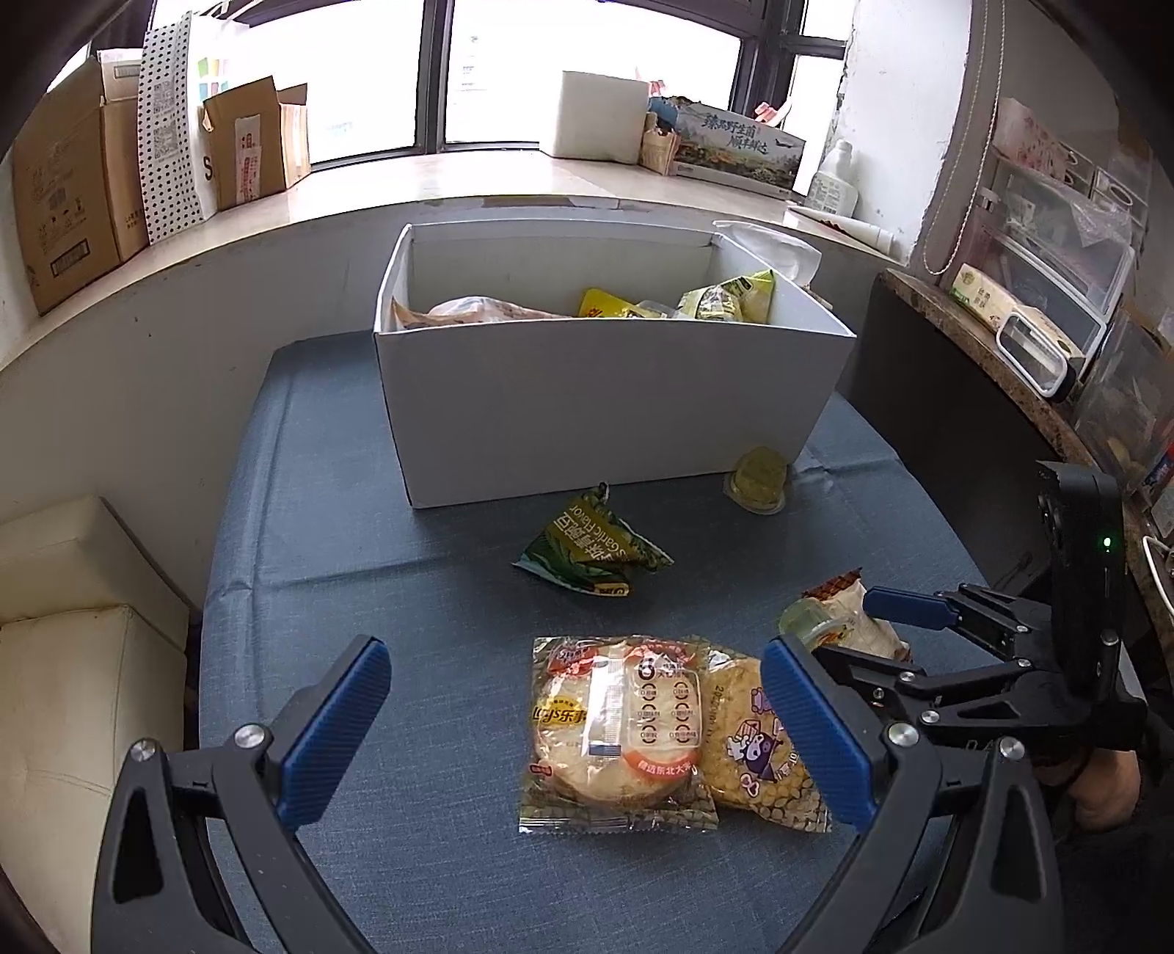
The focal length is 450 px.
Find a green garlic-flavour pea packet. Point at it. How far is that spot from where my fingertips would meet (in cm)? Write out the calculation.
Where the fingertips would meet: pixel (579, 626), depth ≈ 13.1 cm
Green garlic-flavour pea packet: pixel (585, 551), depth ≈ 22.9 cm
Forward = object depth − fingertip depth = 22.9 − 13.1 = 9.8 cm
Right of the fingertips ≈ 0.3 cm
Down from the fingertips ≈ -1.3 cm
Straight-line distance = √(forward² + right² + down²) = √(9.8² + 0.3² + (-1.3)²) = 9.9 cm
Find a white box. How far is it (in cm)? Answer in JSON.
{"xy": [507, 409], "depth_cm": 22.5}
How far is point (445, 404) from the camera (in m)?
0.21
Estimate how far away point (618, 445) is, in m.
0.27
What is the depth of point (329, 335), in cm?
39.8
